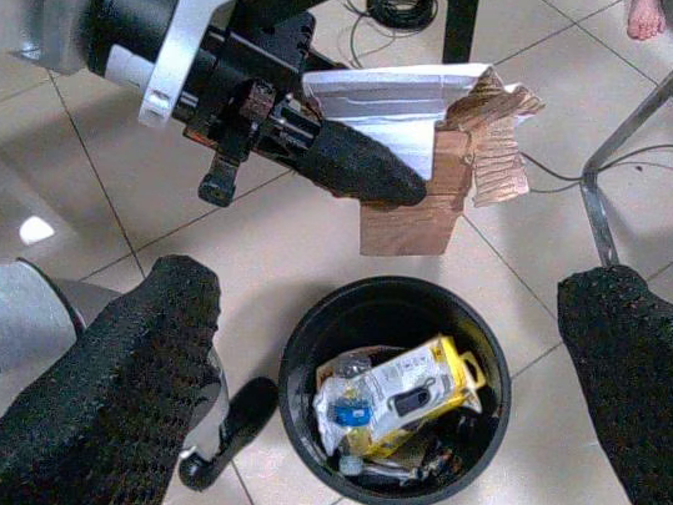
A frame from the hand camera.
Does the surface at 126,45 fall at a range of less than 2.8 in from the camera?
No.
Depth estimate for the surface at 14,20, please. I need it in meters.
Looks like 0.163 m.
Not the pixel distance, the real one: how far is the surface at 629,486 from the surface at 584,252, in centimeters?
Straight line: 86.8 cm.
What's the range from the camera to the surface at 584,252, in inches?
Its depth is about 33.8 in.
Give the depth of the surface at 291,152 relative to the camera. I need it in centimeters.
The depth is 21.7 cm.
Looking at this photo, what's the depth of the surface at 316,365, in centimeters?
It's about 66.5 cm away.
